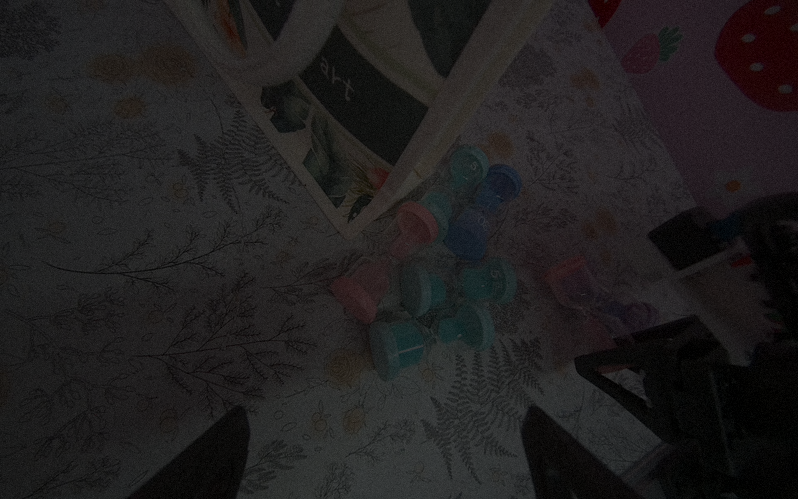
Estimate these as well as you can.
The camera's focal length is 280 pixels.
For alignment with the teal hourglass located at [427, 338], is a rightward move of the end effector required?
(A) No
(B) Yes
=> B
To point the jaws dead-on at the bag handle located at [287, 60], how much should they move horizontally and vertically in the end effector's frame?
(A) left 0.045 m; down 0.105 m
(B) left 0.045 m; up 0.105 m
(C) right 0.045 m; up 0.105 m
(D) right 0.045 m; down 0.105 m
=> B
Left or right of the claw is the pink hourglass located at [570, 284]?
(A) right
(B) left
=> A
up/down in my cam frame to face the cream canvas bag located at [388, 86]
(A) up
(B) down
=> A
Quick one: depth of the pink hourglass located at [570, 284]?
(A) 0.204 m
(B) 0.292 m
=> B
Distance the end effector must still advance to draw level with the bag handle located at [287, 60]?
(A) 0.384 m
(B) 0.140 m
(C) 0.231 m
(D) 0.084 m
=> D
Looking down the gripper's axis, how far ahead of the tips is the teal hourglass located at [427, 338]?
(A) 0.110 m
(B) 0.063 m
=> A
